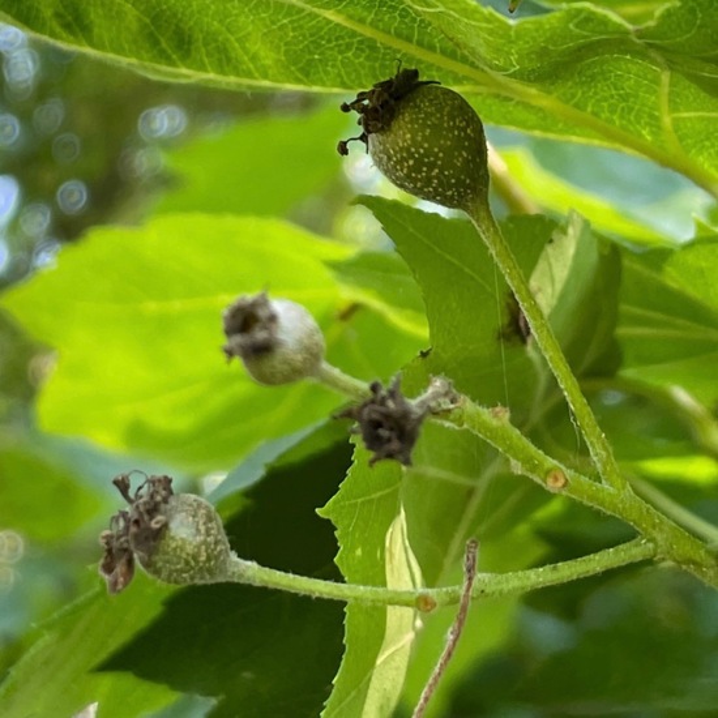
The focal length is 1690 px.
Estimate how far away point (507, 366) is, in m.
0.139
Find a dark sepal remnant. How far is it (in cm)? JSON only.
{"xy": [380, 105], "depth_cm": 11.9}
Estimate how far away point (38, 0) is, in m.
0.129
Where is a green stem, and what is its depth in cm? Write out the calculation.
Location: (445, 594)
Endpoints: (226, 578), (653, 555)
Span in pixels = sqrt((653 - 226)**2 + (578 - 555)**2) = 428 px
Actual span ~ 2.9 cm
Depth = focal length * actual span / span in pixels = 1690 * 2.9 / 428 = 11.5 cm
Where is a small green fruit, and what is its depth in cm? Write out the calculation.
Location: (424, 140)
Endpoints: (368, 90), (486, 196)
Span in pixels = sqrt((486 - 368)**2 + (196 - 90)**2) = 159 px
Actual span ~ 1.1 cm
Depth = focal length * actual span / span in pixels = 1690 * 1.1 / 159 = 11.7 cm
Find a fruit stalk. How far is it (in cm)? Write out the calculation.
Location: (547, 342)
Endpoints: (474, 201), (620, 488)
Span in pixels = sqrt((620 - 474)**2 + (488 - 201)**2) = 322 px
Actual span ~ 2.2 cm
Depth = focal length * actual span / span in pixels = 1690 * 2.2 / 322 = 11.5 cm
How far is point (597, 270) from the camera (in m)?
0.144
